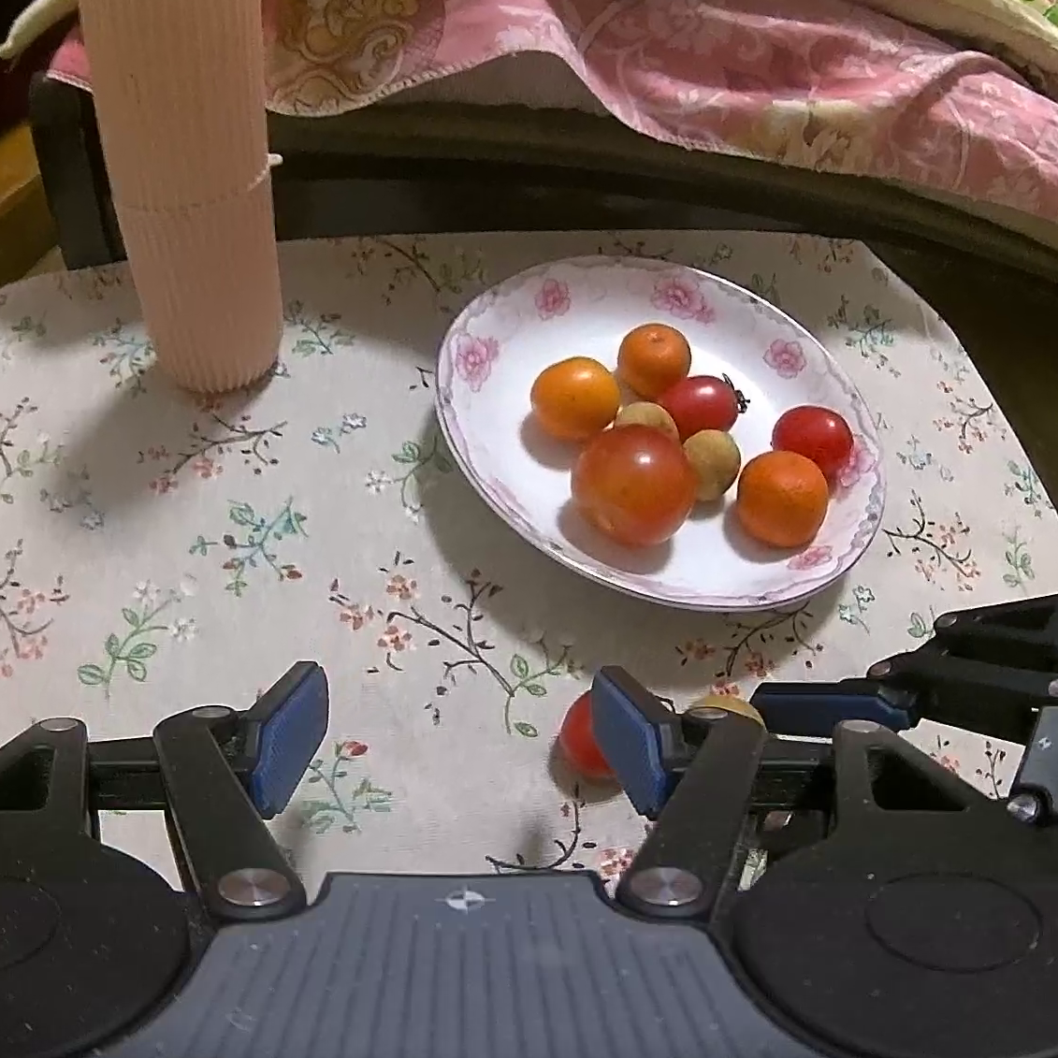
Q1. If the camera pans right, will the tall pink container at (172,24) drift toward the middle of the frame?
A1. no

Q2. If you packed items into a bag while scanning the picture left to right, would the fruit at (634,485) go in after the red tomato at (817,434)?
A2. no

